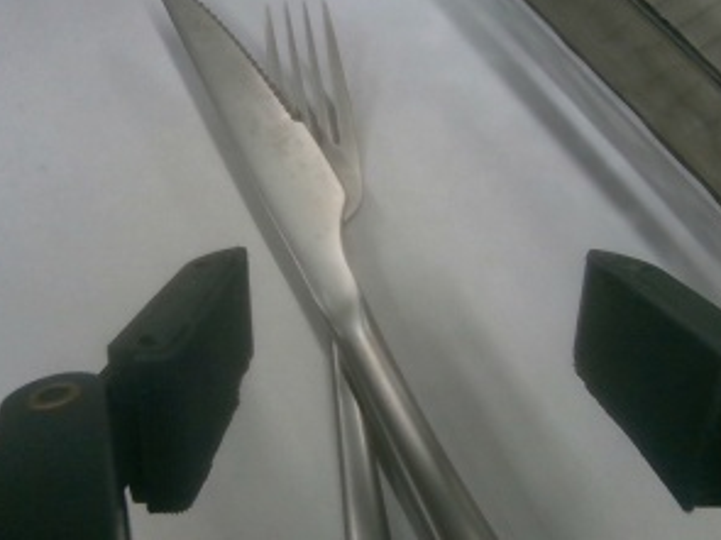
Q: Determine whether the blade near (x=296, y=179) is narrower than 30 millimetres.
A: Yes.
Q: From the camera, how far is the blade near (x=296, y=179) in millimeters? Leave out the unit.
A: 142
